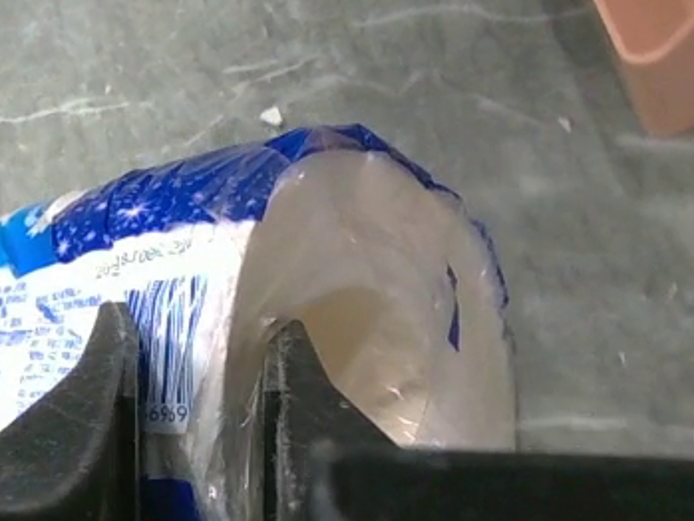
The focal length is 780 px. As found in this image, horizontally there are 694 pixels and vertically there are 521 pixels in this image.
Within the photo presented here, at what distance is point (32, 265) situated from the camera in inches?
6.46

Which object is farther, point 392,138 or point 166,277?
point 392,138

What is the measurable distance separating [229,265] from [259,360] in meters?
0.02

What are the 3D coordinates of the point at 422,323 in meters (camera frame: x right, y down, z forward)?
(0.015, 0.013, 0.162)

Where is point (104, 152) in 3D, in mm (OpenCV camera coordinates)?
(-103, -46, 321)

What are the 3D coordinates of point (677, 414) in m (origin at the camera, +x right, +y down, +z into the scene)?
(0.080, 0.037, 0.202)

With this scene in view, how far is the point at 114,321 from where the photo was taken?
5.11 inches

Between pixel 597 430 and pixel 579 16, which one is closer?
pixel 597 430

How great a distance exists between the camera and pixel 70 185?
0.32m

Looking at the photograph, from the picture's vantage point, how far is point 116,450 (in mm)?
87

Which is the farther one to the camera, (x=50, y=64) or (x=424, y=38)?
(x=50, y=64)

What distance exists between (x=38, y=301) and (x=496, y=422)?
0.10m

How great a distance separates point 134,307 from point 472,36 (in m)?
0.17

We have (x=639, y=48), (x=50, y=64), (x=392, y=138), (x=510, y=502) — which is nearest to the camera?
(x=510, y=502)

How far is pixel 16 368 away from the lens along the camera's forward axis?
0.15 metres

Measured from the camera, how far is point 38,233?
16.9 centimetres

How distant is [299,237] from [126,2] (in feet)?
0.83

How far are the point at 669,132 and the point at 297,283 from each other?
0.432ft

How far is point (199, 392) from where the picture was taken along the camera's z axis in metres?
0.12

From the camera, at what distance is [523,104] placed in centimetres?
24.4

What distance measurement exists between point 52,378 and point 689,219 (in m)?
0.16

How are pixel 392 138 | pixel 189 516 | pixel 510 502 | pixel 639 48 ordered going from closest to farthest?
pixel 510 502 → pixel 189 516 → pixel 639 48 → pixel 392 138

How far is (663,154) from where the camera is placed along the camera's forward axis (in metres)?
0.22
